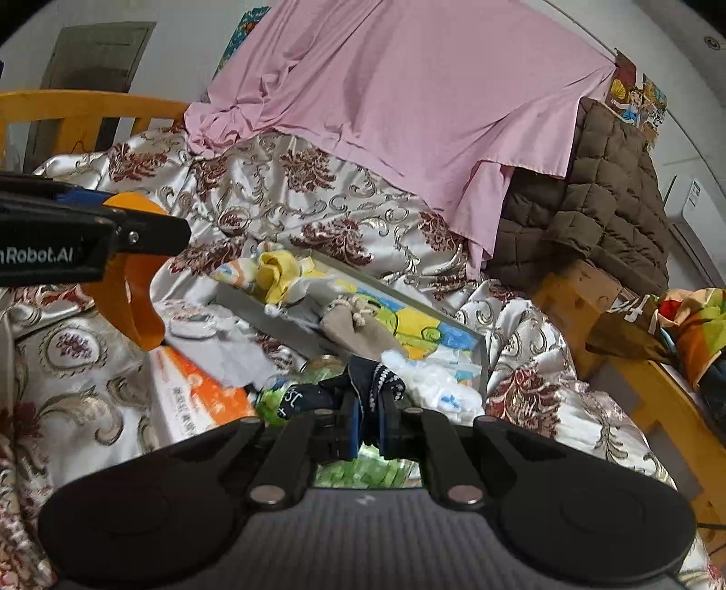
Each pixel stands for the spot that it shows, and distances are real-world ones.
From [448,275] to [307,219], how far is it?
352 mm

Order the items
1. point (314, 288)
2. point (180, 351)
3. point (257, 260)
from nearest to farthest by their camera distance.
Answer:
point (180, 351)
point (314, 288)
point (257, 260)

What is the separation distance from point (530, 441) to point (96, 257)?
0.139 meters

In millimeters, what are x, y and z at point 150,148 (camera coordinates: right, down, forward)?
(-481, -371, 566)

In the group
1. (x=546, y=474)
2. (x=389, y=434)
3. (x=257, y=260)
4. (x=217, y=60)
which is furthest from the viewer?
(x=217, y=60)

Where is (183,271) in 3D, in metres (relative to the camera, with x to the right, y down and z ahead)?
(-0.240, -0.058, 0.390)

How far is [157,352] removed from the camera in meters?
0.238

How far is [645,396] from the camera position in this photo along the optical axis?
1.267ft

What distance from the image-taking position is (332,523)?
0.049 metres

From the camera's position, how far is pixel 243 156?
72.1cm

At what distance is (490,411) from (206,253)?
43.3cm

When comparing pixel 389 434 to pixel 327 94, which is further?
pixel 327 94

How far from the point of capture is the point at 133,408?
21.6 centimetres

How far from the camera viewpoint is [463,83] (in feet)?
3.143

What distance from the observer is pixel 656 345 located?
402mm

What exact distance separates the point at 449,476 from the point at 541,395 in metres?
0.447

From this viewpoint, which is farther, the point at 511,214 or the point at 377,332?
the point at 511,214

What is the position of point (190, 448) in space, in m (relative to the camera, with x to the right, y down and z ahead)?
(-0.043, 0.032, 0.069)

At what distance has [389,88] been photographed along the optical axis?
963 mm

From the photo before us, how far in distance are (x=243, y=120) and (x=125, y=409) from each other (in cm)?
99.5

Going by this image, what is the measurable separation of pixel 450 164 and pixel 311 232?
0.680 meters

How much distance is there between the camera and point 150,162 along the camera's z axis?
0.522 meters

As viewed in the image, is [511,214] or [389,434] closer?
[389,434]
